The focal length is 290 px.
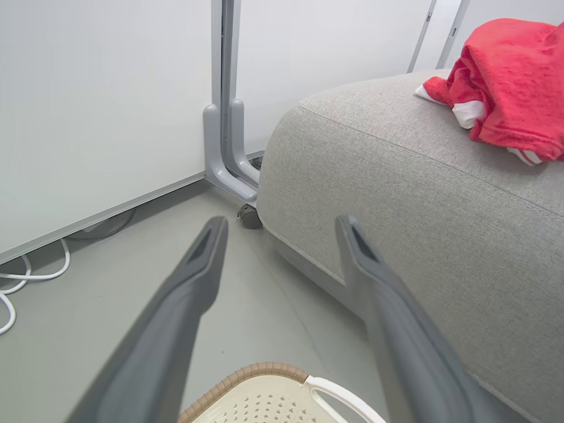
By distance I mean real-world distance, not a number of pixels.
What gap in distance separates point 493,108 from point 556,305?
0.204m

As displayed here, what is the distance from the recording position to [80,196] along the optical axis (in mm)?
515

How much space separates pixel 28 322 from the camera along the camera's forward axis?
18.03 inches

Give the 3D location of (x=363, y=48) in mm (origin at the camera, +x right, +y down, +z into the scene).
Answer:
(292, -579, 981)

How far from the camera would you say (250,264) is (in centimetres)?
60.9

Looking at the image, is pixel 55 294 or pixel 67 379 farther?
pixel 55 294

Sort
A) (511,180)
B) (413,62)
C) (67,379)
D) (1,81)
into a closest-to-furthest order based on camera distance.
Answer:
(511,180) < (1,81) < (67,379) < (413,62)

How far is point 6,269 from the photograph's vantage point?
1.688 ft

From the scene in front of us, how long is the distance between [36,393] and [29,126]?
0.372 metres

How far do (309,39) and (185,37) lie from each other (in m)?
0.382

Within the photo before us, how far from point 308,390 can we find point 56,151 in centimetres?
49.9

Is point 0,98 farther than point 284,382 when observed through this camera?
Yes

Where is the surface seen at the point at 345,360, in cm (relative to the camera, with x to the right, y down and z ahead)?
(10.5, 24.4, 46.8)

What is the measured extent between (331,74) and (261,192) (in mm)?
619

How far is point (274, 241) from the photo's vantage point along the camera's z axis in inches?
20.96

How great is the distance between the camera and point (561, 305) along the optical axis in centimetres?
24.7

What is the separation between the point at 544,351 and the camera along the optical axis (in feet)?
0.874

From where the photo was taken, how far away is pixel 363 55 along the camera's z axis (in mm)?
1006

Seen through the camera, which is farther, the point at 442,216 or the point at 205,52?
the point at 205,52

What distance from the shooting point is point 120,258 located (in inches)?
22.79

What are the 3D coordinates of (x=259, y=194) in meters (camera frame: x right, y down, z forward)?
(-0.040, -0.031, 0.522)

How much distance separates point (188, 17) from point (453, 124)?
0.479 metres

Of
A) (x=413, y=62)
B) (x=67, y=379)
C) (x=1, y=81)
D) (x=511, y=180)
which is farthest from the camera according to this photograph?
(x=413, y=62)
